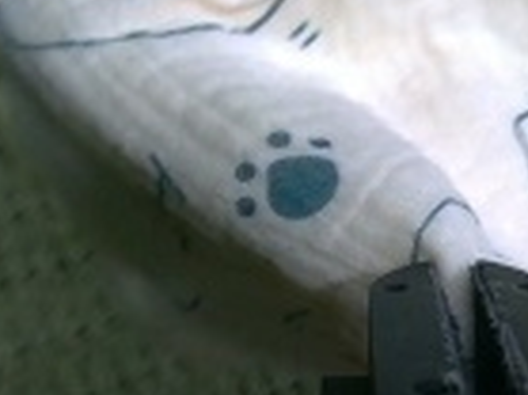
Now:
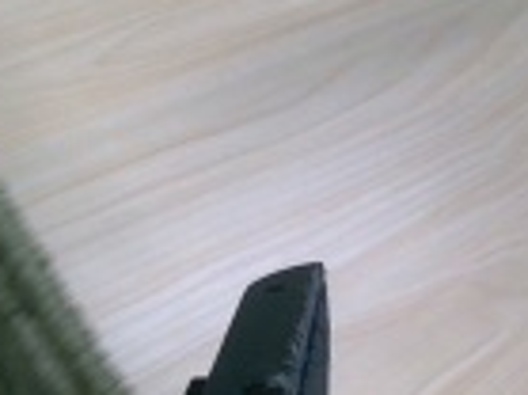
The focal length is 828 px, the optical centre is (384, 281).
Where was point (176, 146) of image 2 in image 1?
hidden
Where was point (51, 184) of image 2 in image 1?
hidden
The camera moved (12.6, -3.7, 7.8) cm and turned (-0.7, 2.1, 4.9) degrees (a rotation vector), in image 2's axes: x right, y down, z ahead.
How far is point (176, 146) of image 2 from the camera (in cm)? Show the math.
Match in image 1: hidden, so can't triangulate
Depth ≈ 33.8 cm
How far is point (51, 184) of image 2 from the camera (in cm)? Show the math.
Match in image 1: hidden, so can't triangulate
Depth ≈ 31.1 cm
